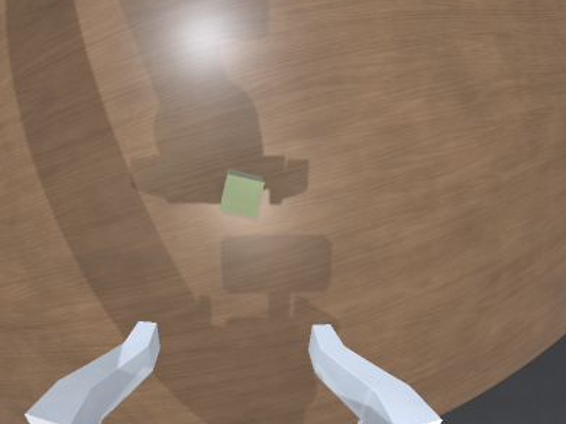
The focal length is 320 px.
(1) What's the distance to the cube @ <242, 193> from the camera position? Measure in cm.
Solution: The camera is 23 centimetres from the cube @ <242, 193>.
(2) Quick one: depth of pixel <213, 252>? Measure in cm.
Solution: It's about 27 centimetres away.
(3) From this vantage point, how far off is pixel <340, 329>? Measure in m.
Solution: 0.31 metres from the camera.
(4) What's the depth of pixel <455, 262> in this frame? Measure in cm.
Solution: About 31 centimetres from the camera.
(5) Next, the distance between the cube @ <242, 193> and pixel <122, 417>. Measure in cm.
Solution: The distance is about 33 centimetres.
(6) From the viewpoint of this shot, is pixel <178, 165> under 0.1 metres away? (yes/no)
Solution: no
